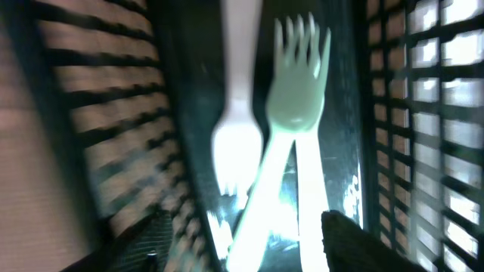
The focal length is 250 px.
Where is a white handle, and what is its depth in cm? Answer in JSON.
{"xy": [247, 248], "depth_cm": 15.9}
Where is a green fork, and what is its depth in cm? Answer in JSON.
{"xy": [295, 106], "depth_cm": 13.4}
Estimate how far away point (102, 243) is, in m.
0.07
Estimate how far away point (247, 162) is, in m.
0.14
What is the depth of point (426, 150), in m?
0.09
